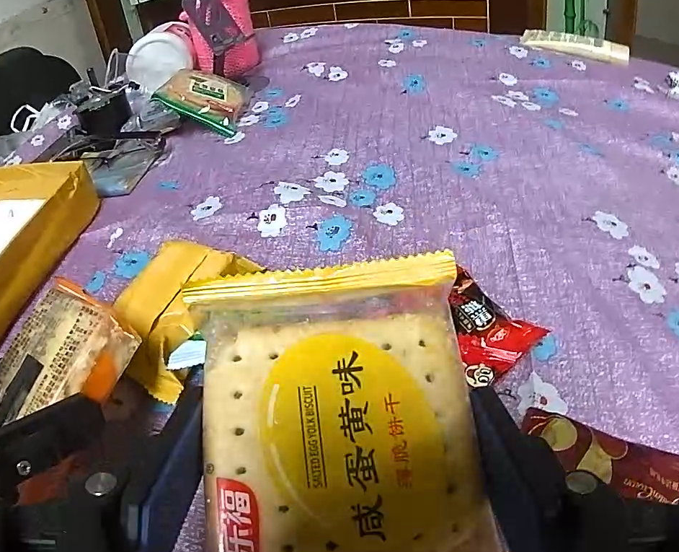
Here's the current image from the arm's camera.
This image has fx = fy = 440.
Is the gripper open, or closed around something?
Closed around a biscuit packet
Can you tell how far the broad tabletop @ [595, 237] is from the camera?
22.3 cm
Give the depth of the spot @ [241, 14] relative to the camera.
45.8 cm
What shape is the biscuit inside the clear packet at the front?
Roughly square, with rounded corners
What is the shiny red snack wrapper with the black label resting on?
The red wrapper is on the purple flowered tablecloth.
